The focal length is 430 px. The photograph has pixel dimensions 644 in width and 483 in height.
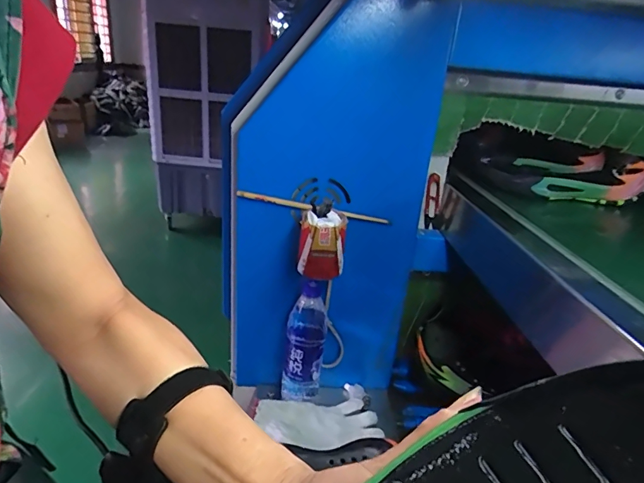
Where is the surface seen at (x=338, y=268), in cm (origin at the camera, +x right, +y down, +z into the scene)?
(2.4, 3.8, 62.0)

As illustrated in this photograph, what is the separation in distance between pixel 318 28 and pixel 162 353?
49.7 centimetres

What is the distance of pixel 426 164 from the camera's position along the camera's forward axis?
0.653 meters

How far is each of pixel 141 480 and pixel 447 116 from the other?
0.583m

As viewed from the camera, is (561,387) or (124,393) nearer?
(561,387)

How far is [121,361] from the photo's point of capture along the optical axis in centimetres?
30.8

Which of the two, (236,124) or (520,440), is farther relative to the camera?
(236,124)

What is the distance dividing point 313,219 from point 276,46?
30.0cm

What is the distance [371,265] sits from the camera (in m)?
0.743

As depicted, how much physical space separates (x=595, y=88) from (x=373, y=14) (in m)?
0.352

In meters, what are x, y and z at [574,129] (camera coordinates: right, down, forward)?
(0.395, -0.175, 0.678)

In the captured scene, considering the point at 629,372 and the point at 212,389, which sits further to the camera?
the point at 212,389

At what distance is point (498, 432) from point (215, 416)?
0.168 meters

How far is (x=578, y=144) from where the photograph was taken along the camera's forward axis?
0.704m

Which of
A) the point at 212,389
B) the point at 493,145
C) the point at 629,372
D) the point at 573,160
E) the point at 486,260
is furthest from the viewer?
the point at 493,145

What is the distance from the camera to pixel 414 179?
2.197 feet

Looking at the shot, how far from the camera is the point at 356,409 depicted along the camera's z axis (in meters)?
0.724

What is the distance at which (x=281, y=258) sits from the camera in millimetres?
690

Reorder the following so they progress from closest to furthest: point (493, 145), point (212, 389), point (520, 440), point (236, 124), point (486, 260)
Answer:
point (520, 440) → point (212, 389) → point (486, 260) → point (236, 124) → point (493, 145)

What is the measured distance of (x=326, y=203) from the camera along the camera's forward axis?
25.25 inches

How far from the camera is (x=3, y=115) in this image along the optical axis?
18.9 centimetres

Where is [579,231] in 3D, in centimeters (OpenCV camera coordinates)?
(41.4, -1.7, 69.5)

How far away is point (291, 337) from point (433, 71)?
44.6cm
